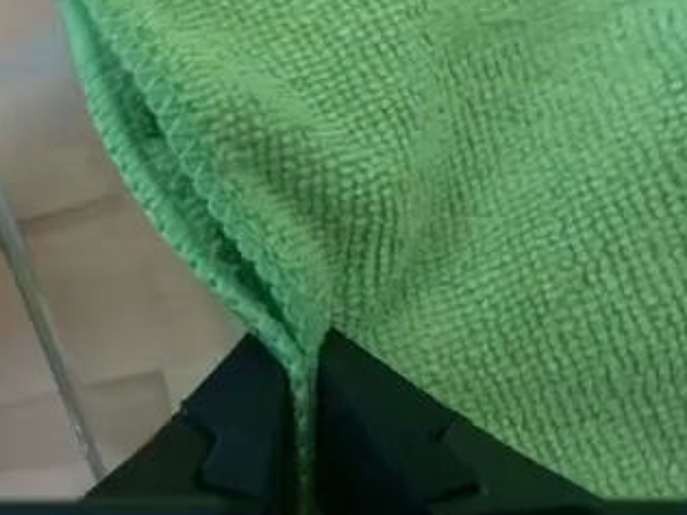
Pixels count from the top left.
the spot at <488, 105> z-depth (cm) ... 14.8
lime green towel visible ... 1
